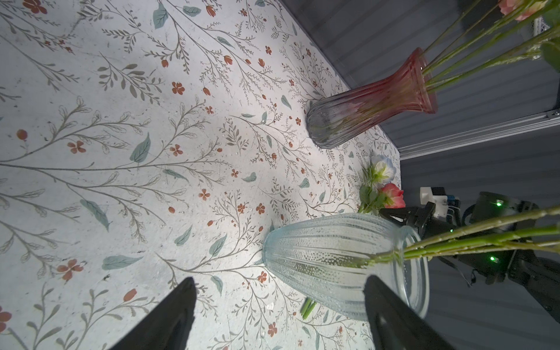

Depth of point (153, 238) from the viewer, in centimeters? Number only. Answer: 21.6
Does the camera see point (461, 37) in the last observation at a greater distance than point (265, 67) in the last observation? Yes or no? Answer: Yes.
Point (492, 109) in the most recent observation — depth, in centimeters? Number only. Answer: 63.1
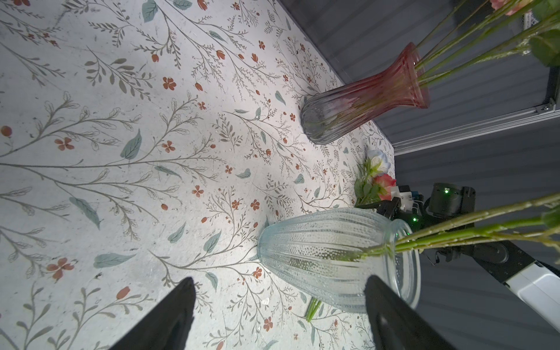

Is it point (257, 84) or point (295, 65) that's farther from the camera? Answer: point (295, 65)
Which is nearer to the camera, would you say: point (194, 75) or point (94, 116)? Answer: point (94, 116)
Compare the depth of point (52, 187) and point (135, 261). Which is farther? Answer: point (135, 261)
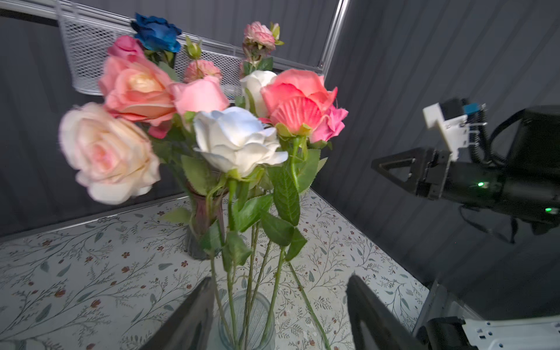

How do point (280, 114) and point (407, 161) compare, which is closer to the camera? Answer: point (280, 114)
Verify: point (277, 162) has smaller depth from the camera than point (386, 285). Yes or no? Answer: Yes.
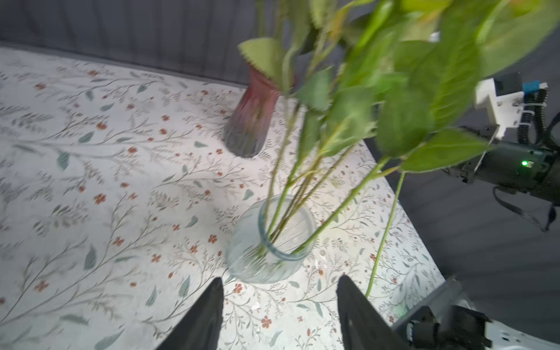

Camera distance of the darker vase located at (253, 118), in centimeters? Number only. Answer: 41.7
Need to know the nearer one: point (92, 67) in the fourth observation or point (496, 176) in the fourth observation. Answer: point (496, 176) in the fourth observation
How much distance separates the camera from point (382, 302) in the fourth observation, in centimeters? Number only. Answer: 47.0
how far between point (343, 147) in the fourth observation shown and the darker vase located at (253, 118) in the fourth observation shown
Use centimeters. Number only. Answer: 30.7
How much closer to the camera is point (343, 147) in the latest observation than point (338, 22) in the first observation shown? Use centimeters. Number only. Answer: 35.9
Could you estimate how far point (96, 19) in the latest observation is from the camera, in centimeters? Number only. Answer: 43.4
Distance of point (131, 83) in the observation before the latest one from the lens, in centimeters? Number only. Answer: 19.0
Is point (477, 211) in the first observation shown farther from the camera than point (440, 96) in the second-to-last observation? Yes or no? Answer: No.
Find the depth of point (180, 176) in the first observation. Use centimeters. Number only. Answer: 24.5
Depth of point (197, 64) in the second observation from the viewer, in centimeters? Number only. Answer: 28.6
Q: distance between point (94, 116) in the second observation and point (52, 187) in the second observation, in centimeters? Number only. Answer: 7.3
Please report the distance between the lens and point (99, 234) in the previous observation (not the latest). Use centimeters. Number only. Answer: 51.5
